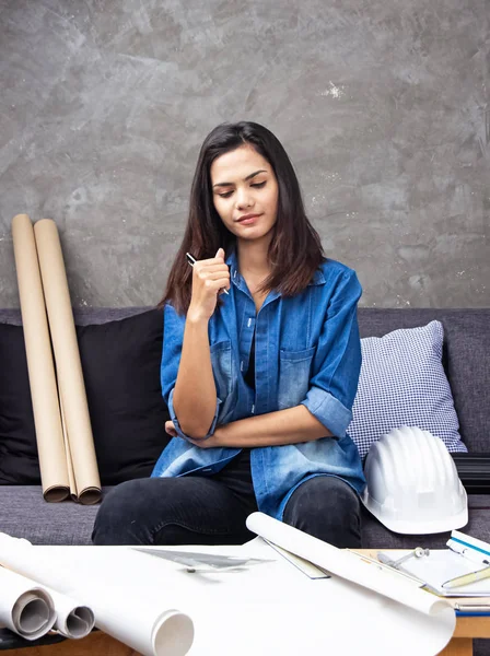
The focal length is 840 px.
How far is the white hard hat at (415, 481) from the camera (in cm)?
183.9
